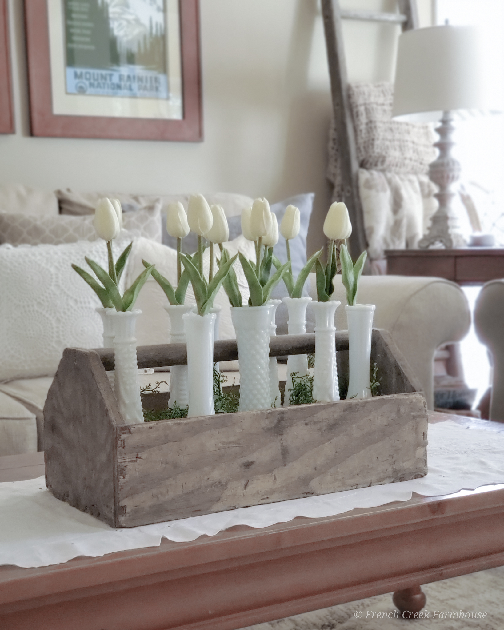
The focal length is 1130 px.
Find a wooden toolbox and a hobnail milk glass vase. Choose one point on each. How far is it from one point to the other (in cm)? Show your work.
Wooden toolbox: pixel (226, 440), depth ≈ 171.3 cm
Hobnail milk glass vase: pixel (126, 365), depth ≈ 178.5 cm
Difference across the image ≈ 19.3 cm
Depth difference = 178.5 − 171.3 = 7.2 cm
Total distance = √(difference across the image² + depth difference²) = √(19.3² + 7.2²) = 20.6 cm
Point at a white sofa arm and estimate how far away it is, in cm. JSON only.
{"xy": [410, 316], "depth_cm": 284.2}
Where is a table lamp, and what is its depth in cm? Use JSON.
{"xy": [439, 97], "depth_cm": 378.9}
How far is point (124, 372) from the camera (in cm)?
178.3
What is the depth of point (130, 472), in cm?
166.3
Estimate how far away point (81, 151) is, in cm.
385.6
